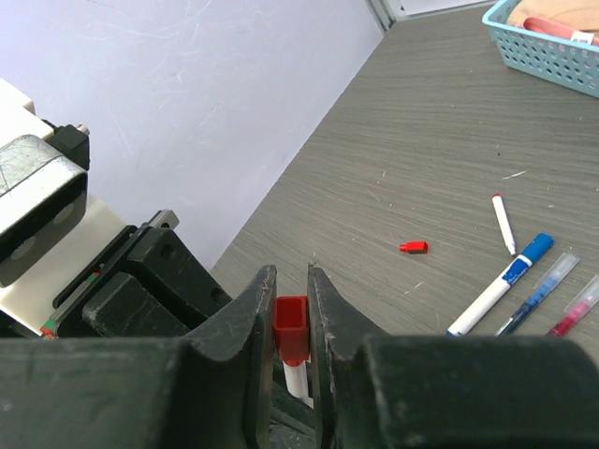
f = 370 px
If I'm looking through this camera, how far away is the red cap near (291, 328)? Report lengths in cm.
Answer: 11.5 centimeters from the camera.
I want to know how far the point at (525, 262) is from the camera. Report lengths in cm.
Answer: The camera is 36.2 centimeters from the point at (525, 262).
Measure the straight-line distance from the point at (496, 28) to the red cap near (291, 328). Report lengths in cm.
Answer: Somewhere around 51.6 centimeters.
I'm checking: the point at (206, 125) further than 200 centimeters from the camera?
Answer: No.
